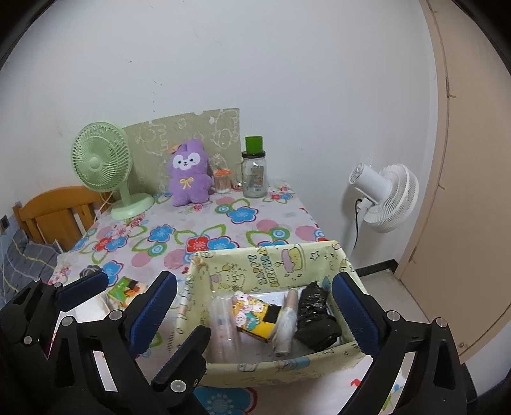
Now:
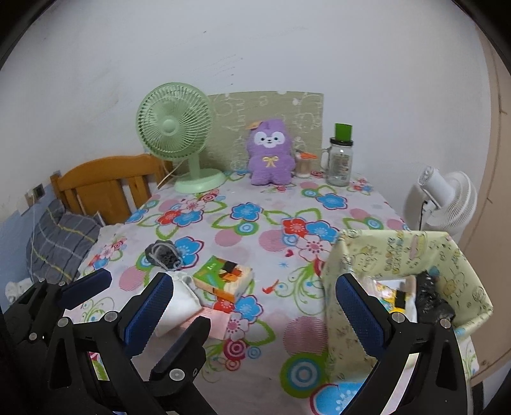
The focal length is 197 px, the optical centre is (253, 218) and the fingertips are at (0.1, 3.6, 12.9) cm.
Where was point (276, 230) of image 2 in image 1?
[180, 249]
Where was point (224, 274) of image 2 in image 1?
[128, 291]
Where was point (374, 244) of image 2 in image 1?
[234, 262]
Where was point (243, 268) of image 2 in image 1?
[141, 285]
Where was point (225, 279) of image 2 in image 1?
[127, 295]
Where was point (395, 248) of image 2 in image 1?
[262, 264]
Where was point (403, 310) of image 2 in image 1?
[273, 325]
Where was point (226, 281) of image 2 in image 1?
[127, 296]
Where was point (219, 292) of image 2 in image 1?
[124, 305]
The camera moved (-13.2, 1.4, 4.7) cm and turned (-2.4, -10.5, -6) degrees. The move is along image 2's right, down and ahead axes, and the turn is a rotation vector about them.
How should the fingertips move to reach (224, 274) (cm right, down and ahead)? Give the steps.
Same point in image 1: (128, 291)
Lens distortion: too large to triangulate
Depth ≈ 26.4 cm
Right of the camera ≈ -4.0 cm
Down from the camera ≈ 7.7 cm
From the fingertips = (right, down, depth) − fingertips = (-4.0, 7.7, 26.4) − (0.1, 3.6, 12.9) = (-4.1, 4.1, 13.5) cm
If I closed now, would that point be between the fingertips? no
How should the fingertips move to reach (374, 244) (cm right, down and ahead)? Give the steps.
Same point in image 1: (234, 262)
Lens distortion: too large to triangulate
Depth ≈ 20.7 cm
Right of the camera ≈ 14.7 cm
Down from the camera ≈ 3.1 cm
From the fingertips = (right, down, depth) − fingertips = (14.7, 3.1, 20.7) − (0.1, 3.6, 12.9) = (14.6, -0.5, 7.8) cm
If I closed now, would that point be between the fingertips? no
